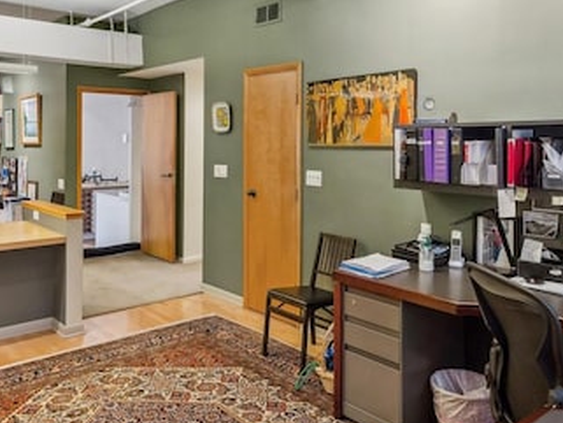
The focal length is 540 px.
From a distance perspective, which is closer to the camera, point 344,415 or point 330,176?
point 344,415

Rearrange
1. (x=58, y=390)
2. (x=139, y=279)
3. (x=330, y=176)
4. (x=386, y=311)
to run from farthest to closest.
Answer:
(x=139, y=279) > (x=330, y=176) > (x=58, y=390) > (x=386, y=311)

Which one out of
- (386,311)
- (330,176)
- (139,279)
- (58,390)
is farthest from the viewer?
(139,279)

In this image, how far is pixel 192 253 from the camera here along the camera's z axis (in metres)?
6.67

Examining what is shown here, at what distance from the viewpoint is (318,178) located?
13.3ft

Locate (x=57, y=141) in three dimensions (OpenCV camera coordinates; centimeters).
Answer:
(-257, -82, 626)

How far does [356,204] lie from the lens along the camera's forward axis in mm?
3783

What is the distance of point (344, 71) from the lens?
12.4ft

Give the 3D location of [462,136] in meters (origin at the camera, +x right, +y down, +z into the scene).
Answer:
(0.96, -0.41, 2.85)

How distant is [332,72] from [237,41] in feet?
4.05

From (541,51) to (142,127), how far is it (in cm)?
541

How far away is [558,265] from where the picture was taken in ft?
8.70

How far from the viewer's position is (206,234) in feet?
17.2

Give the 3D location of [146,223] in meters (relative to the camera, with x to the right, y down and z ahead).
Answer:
(-1.74, 0.14, 7.12)

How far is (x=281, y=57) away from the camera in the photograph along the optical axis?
4263 mm

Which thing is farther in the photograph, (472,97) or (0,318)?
(0,318)

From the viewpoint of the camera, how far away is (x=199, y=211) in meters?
6.61

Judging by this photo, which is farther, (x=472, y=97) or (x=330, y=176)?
(x=330, y=176)

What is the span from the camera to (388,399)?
8.75ft

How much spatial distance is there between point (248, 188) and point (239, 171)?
0.22 m

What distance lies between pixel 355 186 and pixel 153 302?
2.28 m

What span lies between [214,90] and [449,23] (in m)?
2.49

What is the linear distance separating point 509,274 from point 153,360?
2.28m
